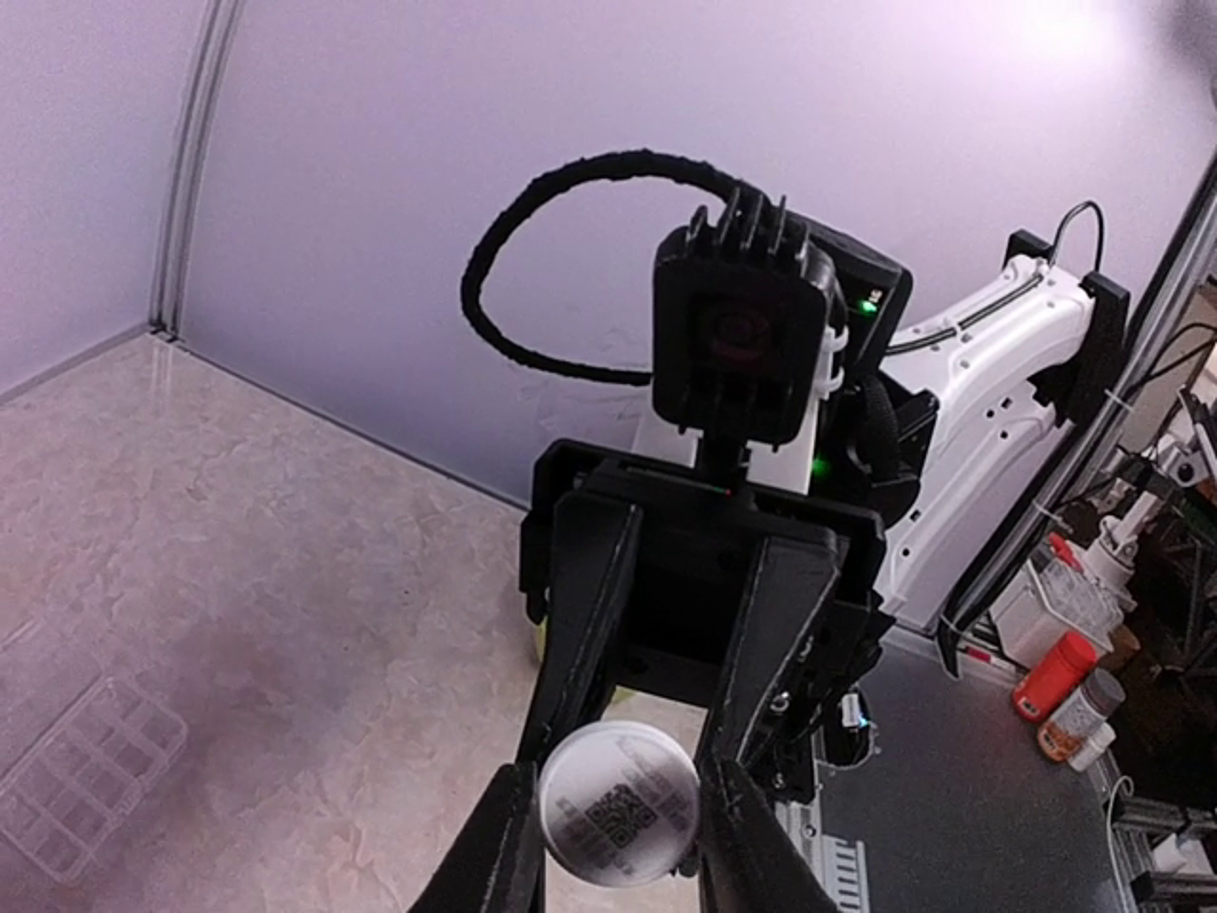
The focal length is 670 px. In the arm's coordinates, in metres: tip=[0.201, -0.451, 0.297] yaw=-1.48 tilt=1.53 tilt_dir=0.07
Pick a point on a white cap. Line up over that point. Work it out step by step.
White cap: at (618, 784)
Spot straight below the gripper: (618, 789)
Offset right in the picture ~ -0.005 m
Offset up in the picture ~ -0.006 m
Picture right, in the arm's axes = (cos(yaw), sin(yaw)) = (cos(-1.48), sin(-1.48)) = (0.091, -0.996)
Picture up, in the arm's axes = (-sin(yaw), cos(yaw)) = (0.996, 0.091)
Move = offset right * picture right + offset up * picture up = -0.005 * (0.091, -0.996) + (-0.006) * (0.996, 0.091) = (-0.006, 0.004) m
Target = tip + move = (0.201, -0.451) + (-0.006, 0.004) = (0.195, -0.447) m
Distance to move = sqrt((-0.006)**2 + 0.004**2) = 0.007 m
Lined up before the move (within 0.02 m)? 0.007 < 0.02, so yes
